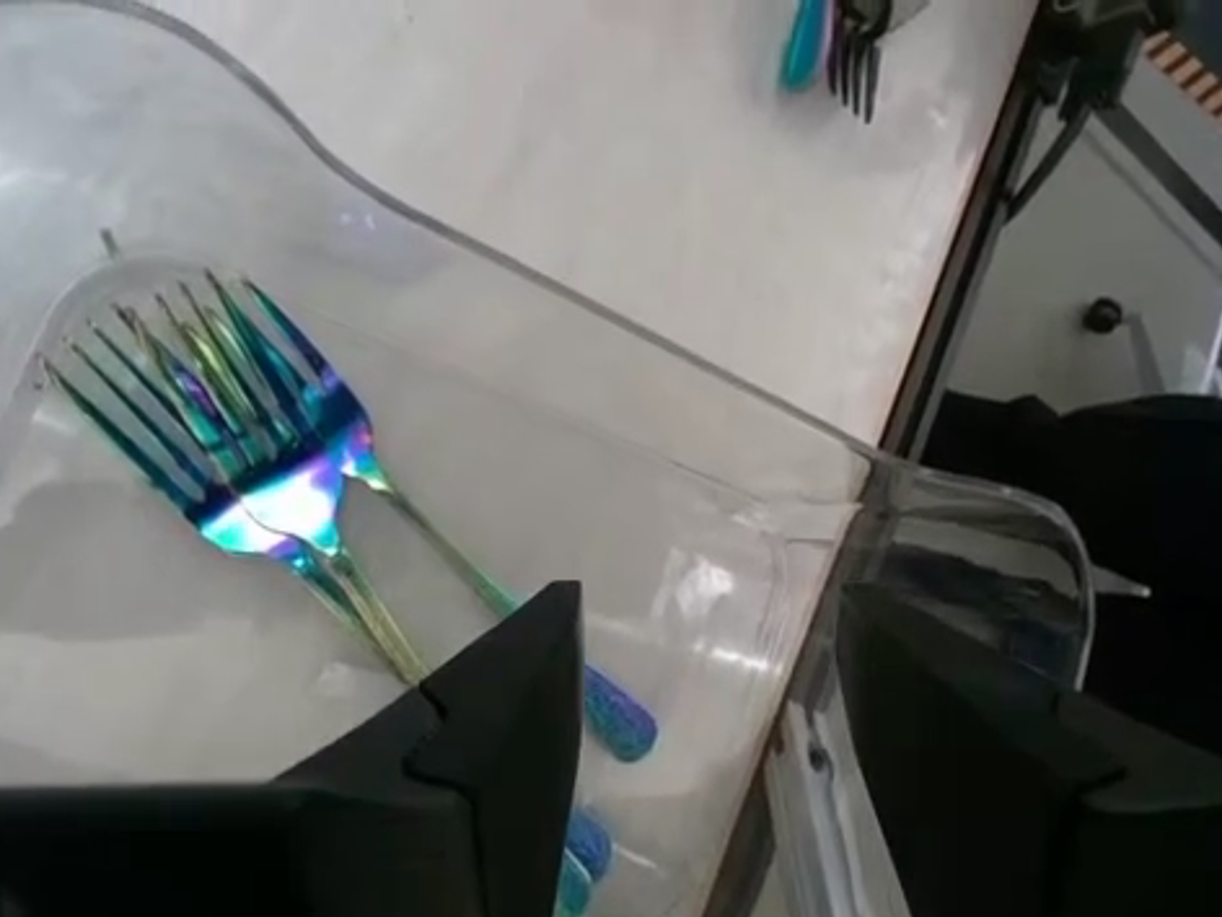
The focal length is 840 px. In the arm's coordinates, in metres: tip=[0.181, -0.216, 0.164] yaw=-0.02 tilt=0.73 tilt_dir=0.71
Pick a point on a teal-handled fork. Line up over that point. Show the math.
Teal-handled fork: pixel (239, 462)
Going straight down, the gripper lands at: (353, 595)
Gap right in the image: about -0.034 m
Gap up in the image: about 0.037 m
Image right, in the arm's axes = (cos(yaw), sin(yaw)) = (cos(-0.02), sin(-0.02)) = (1.000, -0.020)
Image up, in the arm's axes = (-sin(yaw), cos(yaw)) = (0.020, 1.000)
Move = gap right * image right + gap up * image up = -0.034 * (1.000, -0.020) + 0.037 * (0.020, 1.000) = (-0.033, 0.038) m
Target = tip + move = (0.181, -0.216) + (-0.033, 0.038) = (0.148, -0.178) m
Length of the move = sqrt((-0.033)^2 + 0.038^2) = 0.050 m
Lined up before the move (within 0.02 m)? 0.050 >= 0.02, so no
